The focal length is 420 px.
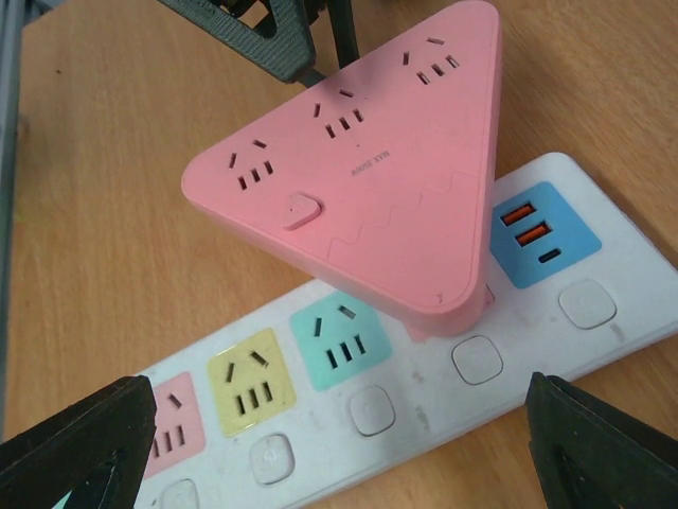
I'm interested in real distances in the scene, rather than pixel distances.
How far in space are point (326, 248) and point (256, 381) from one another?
6.5 centimetres

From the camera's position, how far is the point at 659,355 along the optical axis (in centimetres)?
15.4

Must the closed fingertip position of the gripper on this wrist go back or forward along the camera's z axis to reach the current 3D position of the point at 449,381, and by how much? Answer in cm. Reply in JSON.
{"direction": "forward", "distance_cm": 5.1}

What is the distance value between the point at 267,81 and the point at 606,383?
254 millimetres

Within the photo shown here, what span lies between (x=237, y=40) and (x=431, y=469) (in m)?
0.18

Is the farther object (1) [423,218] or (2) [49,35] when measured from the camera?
(2) [49,35]

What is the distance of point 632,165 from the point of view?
0.18 m

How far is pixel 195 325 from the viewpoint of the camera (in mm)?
224

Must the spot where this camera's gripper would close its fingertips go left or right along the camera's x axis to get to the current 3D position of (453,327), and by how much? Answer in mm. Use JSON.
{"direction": "right", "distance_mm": 39}

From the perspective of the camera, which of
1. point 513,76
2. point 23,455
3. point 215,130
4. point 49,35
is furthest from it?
point 49,35

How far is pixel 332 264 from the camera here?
144 millimetres

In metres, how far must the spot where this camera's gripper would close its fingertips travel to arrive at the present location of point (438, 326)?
0.05

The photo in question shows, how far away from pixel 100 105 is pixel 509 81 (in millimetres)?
306

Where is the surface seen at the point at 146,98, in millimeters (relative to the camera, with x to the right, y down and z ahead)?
(-145, -117, 317)

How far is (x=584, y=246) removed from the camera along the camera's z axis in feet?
0.48

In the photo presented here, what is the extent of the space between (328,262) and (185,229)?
5.52 inches

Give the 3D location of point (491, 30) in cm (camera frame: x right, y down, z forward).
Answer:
(6.0, -8.6, 16.1)

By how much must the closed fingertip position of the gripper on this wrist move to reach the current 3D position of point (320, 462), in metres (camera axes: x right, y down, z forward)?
(-0.006, 0.042, 0.054)

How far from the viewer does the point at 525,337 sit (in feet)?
0.47

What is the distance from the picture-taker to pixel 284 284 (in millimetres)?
215

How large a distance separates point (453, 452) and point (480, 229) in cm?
9.1

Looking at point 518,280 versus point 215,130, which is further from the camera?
point 215,130

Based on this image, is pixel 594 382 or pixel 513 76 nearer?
pixel 594 382

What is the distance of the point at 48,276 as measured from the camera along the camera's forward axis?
27.5 centimetres

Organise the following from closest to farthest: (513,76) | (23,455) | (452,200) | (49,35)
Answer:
(23,455) < (452,200) < (513,76) < (49,35)

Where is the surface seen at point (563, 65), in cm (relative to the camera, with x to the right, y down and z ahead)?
(11.8, -9.6, 21.3)

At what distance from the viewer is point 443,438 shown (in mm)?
142
